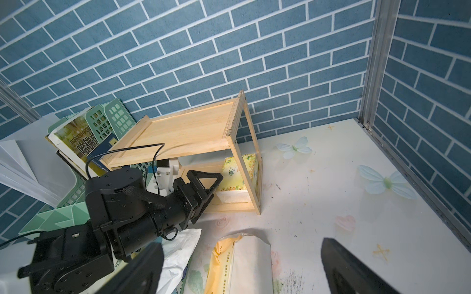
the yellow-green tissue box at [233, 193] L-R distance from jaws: Left: 0.015 metres.
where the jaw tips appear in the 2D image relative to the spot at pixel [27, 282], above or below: Above.
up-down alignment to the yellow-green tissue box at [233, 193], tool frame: Down: 0.178 metres.
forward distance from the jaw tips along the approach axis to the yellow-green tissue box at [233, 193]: 0.259 metres.
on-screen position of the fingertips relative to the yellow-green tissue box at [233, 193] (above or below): Below.
